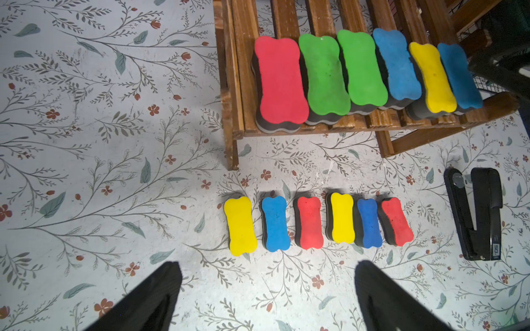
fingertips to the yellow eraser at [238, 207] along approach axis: 145mm
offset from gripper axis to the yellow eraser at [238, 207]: 37mm left, 79mm down
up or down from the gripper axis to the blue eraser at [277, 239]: Down
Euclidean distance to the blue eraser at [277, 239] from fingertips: 174mm
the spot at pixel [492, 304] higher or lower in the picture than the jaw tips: Lower
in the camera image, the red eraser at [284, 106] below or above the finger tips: Above
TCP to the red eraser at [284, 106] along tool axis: 76mm
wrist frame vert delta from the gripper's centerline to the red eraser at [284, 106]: 63mm up
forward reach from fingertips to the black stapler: 167mm
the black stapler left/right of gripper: Right
